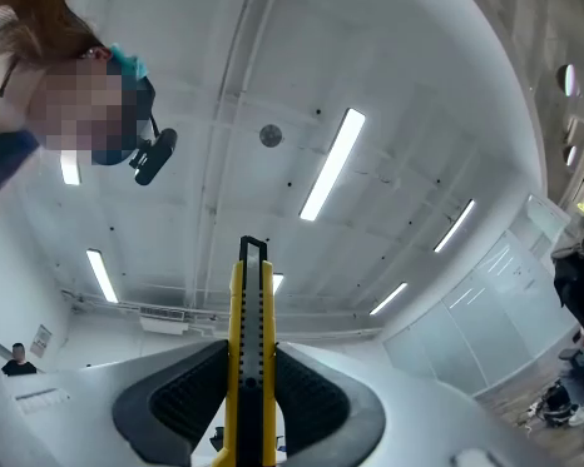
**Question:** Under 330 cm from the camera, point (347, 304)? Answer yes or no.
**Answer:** no

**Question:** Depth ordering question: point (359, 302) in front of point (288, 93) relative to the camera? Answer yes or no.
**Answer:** no

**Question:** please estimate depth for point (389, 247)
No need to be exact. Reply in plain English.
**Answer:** The depth is 387 cm.

